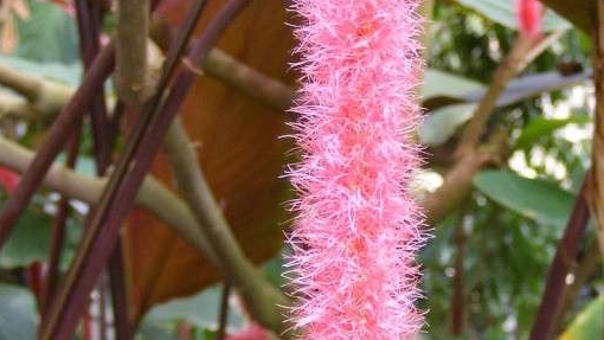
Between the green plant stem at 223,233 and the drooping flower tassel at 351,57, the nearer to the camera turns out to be the drooping flower tassel.
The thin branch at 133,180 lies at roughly 57.1 cm from the camera.
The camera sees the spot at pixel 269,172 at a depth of 81.7 cm.
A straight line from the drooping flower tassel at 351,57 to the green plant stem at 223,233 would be 32.2 cm long.
